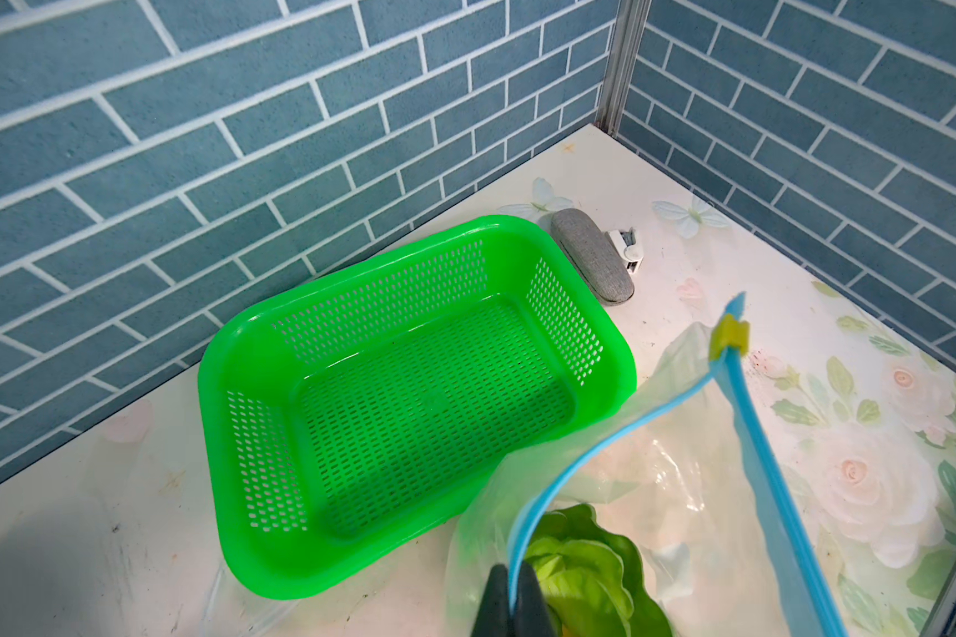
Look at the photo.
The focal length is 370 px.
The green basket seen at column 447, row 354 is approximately 26cm in width.
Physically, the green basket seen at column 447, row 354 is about 37cm in length.
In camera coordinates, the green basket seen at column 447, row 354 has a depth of 45cm.
